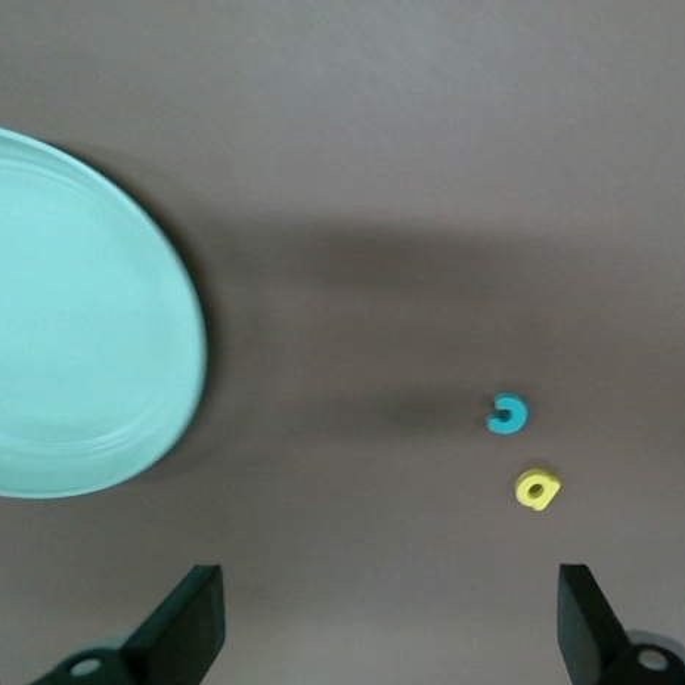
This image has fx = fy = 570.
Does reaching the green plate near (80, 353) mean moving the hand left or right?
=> Left, judging by the image.
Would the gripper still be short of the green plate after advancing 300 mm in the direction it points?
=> nope
